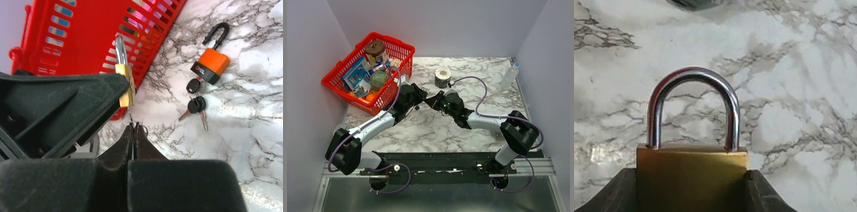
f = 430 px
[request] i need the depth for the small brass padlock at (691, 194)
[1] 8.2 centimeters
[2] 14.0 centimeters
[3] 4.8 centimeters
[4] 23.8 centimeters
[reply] 2
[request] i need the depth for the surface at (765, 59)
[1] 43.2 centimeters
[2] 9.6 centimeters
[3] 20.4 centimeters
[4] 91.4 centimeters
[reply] 1
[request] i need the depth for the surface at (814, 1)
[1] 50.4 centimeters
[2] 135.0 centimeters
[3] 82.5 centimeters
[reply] 1
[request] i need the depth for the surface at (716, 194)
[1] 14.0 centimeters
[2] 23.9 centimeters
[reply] 1
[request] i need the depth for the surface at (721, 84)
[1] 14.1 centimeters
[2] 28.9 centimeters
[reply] 1
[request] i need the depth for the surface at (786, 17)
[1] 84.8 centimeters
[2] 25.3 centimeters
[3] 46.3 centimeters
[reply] 3
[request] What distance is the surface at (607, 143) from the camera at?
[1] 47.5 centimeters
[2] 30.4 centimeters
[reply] 2
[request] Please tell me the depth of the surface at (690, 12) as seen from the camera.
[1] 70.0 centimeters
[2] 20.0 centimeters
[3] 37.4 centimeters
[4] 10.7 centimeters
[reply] 3
